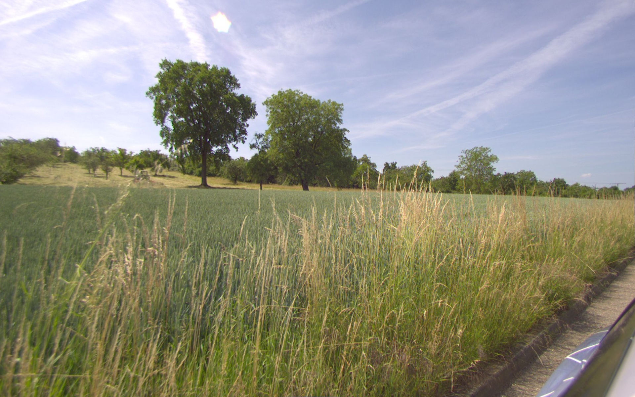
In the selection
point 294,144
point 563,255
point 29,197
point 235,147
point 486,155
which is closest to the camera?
point 563,255

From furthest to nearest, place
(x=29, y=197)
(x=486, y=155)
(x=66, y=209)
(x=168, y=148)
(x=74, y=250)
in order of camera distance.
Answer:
(x=486, y=155) → (x=168, y=148) → (x=29, y=197) → (x=66, y=209) → (x=74, y=250)

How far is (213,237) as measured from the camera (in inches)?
168

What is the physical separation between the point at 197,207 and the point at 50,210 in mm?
2960

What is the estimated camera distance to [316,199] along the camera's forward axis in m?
12.6

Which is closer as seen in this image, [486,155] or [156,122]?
[156,122]

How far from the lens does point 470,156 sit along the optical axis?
76.6 m

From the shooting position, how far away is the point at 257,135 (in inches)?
2022

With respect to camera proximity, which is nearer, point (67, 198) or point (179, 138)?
point (67, 198)

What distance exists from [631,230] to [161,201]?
12.5m

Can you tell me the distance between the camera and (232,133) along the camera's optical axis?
5046 cm

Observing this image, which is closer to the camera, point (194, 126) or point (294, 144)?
point (294, 144)

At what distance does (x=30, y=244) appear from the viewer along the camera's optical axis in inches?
147

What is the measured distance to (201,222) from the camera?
574 centimetres

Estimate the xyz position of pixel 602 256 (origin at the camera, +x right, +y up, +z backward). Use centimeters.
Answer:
(516, -106, -587)

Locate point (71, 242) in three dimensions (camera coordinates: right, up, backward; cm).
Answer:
(-270, -51, -367)

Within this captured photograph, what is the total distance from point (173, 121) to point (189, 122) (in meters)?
3.66

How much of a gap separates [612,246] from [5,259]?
9.32 metres

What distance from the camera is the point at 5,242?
3.67 meters

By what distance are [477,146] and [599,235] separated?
78203 mm

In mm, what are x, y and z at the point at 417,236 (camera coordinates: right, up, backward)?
(1577, -603, -4953)

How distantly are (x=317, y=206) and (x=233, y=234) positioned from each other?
6076 millimetres

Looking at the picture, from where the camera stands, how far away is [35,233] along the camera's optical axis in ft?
13.6
